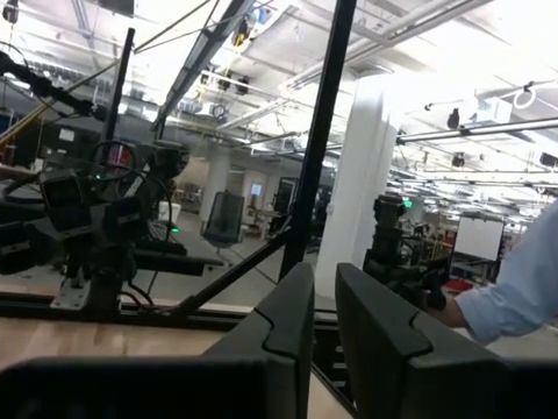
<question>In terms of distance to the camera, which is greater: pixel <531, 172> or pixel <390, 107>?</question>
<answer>pixel <531, 172></answer>
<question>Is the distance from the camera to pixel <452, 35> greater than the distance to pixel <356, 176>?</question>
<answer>no</answer>
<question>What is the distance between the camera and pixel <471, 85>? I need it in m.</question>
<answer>4.23m</answer>
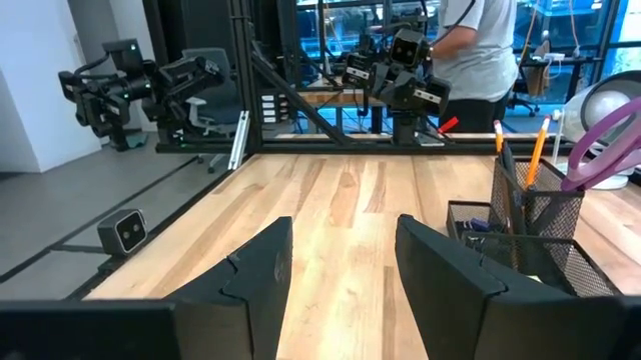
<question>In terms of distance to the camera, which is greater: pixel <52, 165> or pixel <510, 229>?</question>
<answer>pixel <52, 165></answer>
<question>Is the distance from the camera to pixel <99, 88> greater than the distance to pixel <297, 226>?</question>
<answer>yes</answer>
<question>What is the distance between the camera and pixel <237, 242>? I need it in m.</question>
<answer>0.44m</answer>
